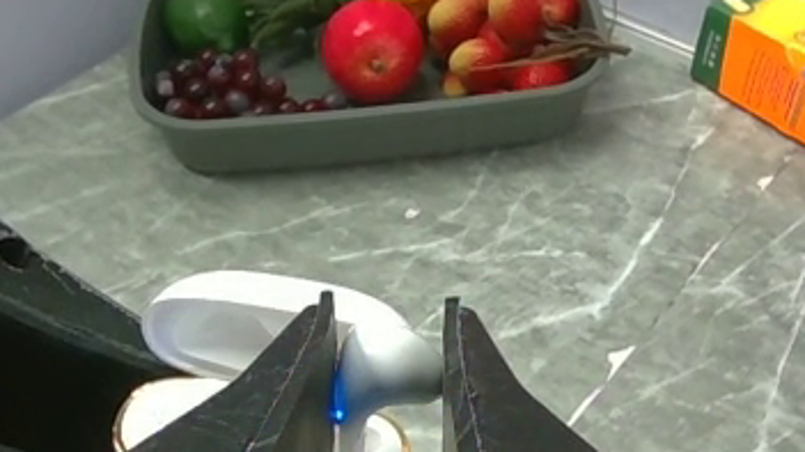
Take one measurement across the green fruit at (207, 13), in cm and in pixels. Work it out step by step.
Actual size ≈ 6.3 cm
Edges: (163, 19), (241, 10)
Size in the image = sqrt((241 - 163)^2 + (19 - 10)^2) = 79 px
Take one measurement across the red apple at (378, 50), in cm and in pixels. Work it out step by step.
Actual size ≈ 7.6 cm
Edges: (322, 50), (423, 50)
Size in the image = 423 - 322 = 101 px
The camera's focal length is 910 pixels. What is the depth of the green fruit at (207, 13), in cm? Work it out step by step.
Distance = focal length * actual size / size in the image = 910 * 6.3 / 79 = 72.6 cm
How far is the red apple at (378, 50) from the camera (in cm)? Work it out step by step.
Distance = focal length * actual size / size in the image = 910 * 7.6 / 101 = 68.5 cm
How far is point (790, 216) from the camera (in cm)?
61.9
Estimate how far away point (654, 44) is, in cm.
76.4
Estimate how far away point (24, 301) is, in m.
0.17
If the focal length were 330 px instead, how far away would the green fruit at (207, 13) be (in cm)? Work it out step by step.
Distance = focal length * actual size / size in the image = 330 * 6.3 / 79 = 26.3 cm
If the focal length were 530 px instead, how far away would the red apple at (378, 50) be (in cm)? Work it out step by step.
Distance = focal length * actual size / size in the image = 530 * 7.6 / 101 = 39.9 cm
